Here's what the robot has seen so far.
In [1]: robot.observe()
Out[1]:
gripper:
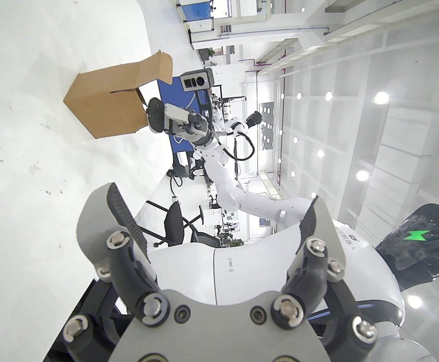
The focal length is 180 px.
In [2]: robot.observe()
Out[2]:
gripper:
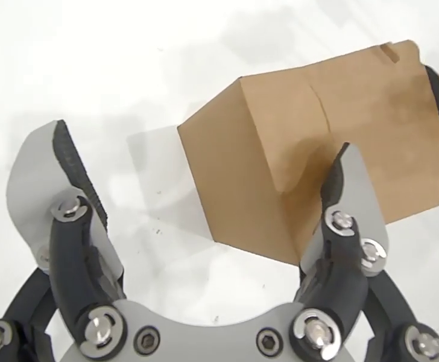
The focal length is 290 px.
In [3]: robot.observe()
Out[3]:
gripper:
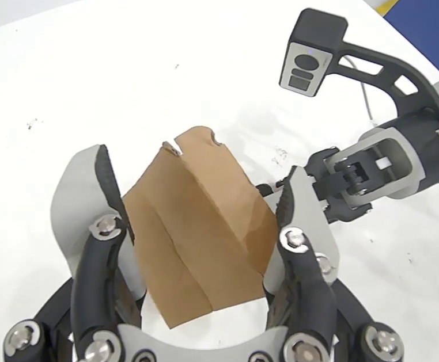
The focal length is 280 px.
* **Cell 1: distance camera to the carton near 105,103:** 1 ft
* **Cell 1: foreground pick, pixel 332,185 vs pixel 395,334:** pixel 395,334
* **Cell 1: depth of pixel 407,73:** 9 ft
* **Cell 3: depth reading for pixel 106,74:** 1 ft
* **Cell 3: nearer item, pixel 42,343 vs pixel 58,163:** pixel 42,343
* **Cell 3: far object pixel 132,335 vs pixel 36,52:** pixel 36,52
